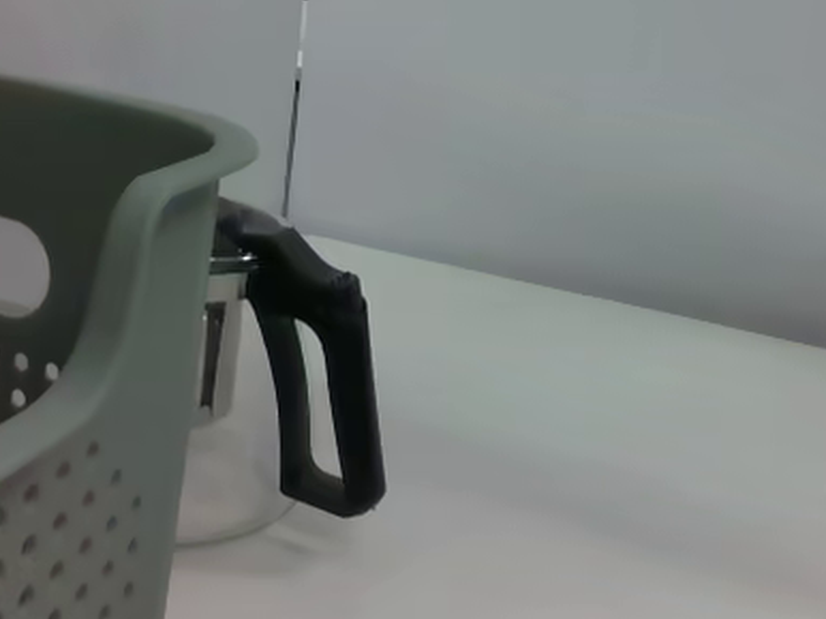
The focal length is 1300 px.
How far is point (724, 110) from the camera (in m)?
0.835
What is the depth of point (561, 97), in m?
0.858
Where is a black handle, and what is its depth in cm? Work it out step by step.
Position in the image: (330, 382)
Edges: (281, 223), (353, 516)
Apparent size = √((353 - 281)² + (516 - 223)²) = 302 px
True size ≈ 11.4 cm
Distance from the camera = focal length × true size / apparent size = 1300 × 11.4 / 302 = 49.1 cm
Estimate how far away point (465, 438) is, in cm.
63.0
